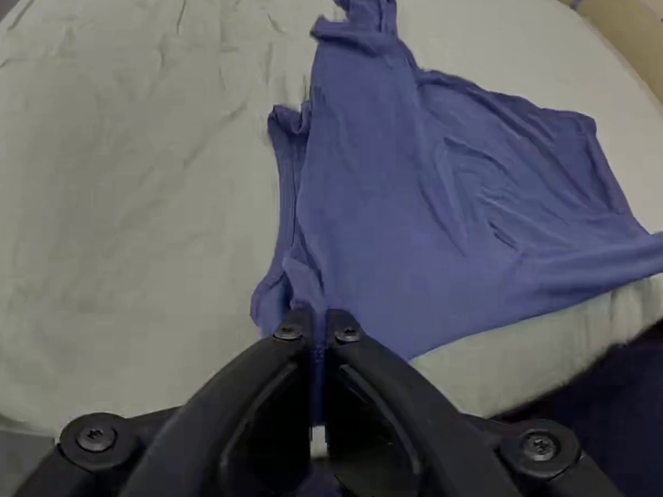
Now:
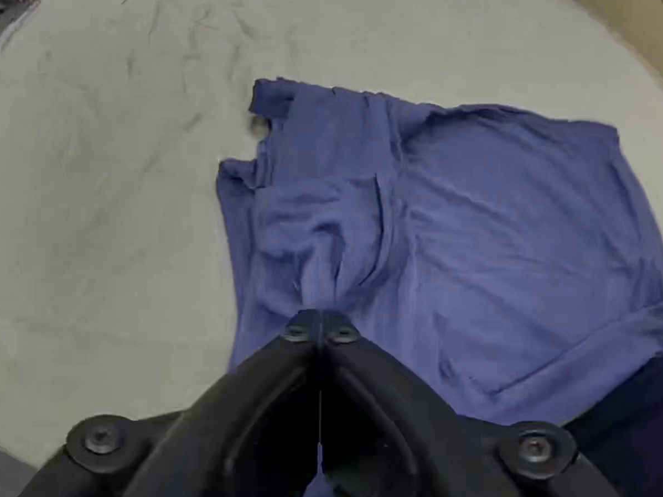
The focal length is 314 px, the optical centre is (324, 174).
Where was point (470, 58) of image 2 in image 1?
[482, 69]
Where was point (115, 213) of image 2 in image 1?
[159, 200]
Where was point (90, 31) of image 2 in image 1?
[111, 11]
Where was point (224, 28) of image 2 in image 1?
[254, 21]
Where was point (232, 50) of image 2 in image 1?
[264, 44]
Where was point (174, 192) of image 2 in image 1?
[219, 182]
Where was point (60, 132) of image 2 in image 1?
[90, 115]
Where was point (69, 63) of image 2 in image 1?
[92, 44]
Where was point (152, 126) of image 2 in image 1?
[191, 115]
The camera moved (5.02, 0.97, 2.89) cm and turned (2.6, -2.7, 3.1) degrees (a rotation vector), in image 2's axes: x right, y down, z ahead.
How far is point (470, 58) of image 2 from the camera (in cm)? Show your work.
Match in image 1: (482, 69)
Lens distortion: too large to triangulate
Estimated depth ≈ 43.5 cm
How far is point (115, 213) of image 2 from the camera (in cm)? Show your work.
Match in image 1: (159, 200)
Lens distortion: too large to triangulate
Estimated depth ≈ 24.2 cm
